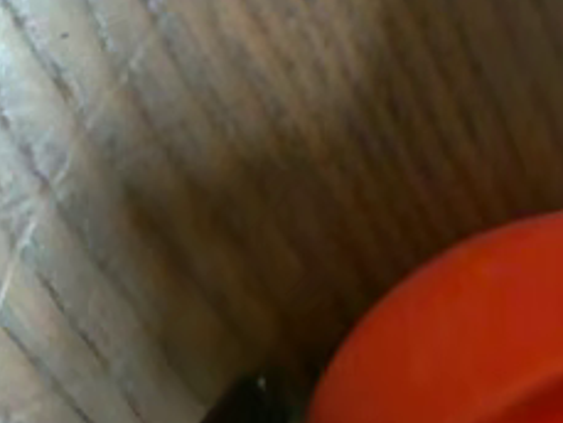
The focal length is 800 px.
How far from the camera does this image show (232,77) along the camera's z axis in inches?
3.39

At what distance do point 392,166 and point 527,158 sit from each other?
1.7 cm

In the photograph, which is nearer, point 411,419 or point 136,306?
point 411,419

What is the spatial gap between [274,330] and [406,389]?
0.083 ft

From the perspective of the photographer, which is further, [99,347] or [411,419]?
[99,347]

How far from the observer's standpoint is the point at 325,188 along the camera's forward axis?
0.302ft

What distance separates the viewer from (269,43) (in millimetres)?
85

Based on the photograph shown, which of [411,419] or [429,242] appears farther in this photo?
[429,242]

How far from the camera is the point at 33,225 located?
90mm

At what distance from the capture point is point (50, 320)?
0.310 ft

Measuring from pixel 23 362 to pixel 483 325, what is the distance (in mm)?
53

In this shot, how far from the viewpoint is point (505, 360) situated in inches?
2.91

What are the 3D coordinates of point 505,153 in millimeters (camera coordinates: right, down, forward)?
(27, -7, 93)

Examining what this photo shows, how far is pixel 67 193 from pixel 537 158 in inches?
2.14

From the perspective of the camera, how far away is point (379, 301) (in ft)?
0.297

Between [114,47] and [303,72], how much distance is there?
0.066 feet

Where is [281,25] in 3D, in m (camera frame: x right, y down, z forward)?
(0.000, -0.020, 0.085)

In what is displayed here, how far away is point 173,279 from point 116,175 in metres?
0.014

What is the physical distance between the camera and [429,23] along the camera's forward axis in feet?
0.282

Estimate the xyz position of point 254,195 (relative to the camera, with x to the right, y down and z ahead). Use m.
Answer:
(-0.003, -0.002, 0.091)

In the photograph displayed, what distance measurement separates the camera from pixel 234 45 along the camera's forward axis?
3.33 inches
